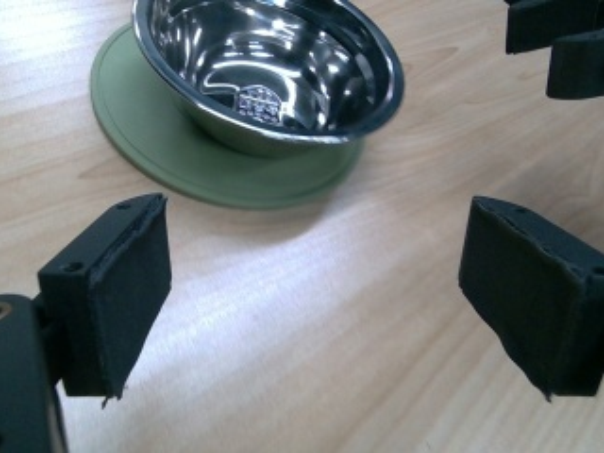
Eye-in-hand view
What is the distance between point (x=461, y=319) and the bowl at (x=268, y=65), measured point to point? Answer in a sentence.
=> The distance is about 183mm.
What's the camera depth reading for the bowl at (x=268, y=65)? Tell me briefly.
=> Maybe 251mm.
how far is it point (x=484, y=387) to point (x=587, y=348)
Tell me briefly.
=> Looks like 135mm.
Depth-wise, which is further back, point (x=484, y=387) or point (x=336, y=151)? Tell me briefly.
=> Point (x=336, y=151).
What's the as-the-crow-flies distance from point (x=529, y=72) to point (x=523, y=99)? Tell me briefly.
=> Best guess: 49mm.
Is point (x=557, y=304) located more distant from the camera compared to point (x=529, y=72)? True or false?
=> false
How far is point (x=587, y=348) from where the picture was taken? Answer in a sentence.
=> I'd say 75mm.
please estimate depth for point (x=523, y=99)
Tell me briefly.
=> Looks like 349mm.
